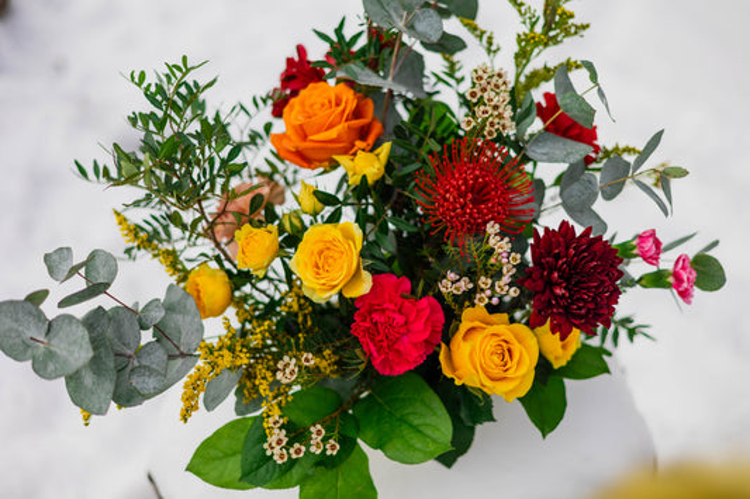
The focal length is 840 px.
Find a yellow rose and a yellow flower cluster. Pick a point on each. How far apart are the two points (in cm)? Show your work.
Yellow rose: pixel (491, 354), depth ≈ 51.3 cm
Yellow flower cluster: pixel (213, 367), depth ≈ 51.8 cm
Difference in the image plane ≈ 17.2 cm
Depth difference = 51.8 - 51.3 = 0.5 cm
Distance = sqrt(difference in the image plane^2 + depth difference^2) = sqrt(17.2^2 + 0.5^2) = 17.2 cm
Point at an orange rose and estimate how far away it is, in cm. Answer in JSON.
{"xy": [325, 125], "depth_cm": 53.4}
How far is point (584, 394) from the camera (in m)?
0.687
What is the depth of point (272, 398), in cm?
54.4
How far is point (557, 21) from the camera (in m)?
0.545
